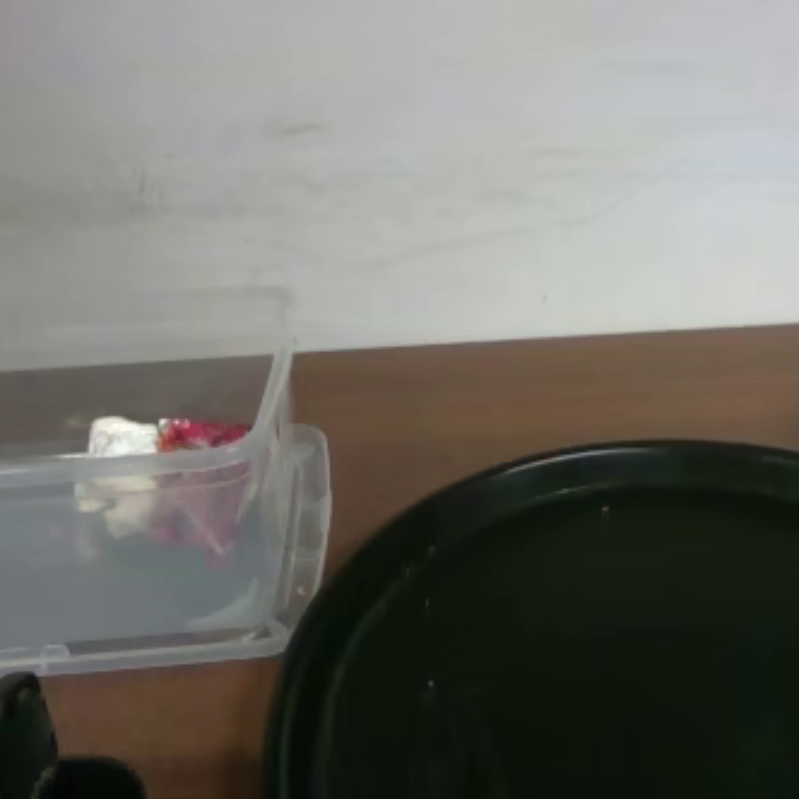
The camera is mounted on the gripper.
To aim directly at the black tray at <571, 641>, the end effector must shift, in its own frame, down.
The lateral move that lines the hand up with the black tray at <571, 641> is 59 mm to the right.
